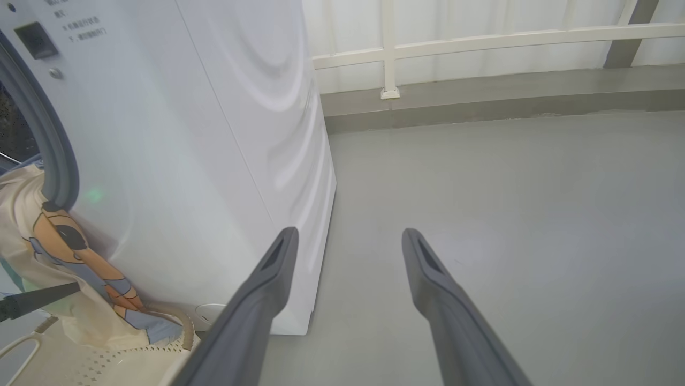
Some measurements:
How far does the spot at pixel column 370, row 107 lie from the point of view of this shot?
Estimated at 1008 millimetres.
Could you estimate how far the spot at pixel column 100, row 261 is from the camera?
319 millimetres.
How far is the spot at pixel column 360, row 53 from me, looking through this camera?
967 millimetres.
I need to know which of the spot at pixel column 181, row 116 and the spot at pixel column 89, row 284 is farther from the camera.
The spot at pixel column 89, row 284 is the farther one.
